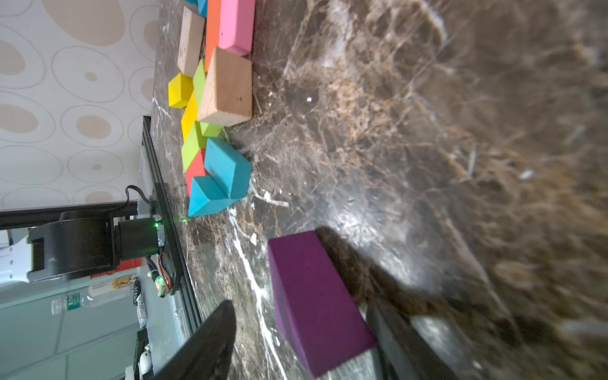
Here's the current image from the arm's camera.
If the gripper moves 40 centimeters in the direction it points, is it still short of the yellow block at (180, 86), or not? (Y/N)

N

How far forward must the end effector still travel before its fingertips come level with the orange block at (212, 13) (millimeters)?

157 millimeters

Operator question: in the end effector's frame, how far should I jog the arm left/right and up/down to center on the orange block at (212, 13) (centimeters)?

left 7.8 centimeters, then up 13.0 centimeters

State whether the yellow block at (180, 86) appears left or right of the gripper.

left

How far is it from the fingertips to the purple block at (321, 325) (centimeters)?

1.1 centimeters

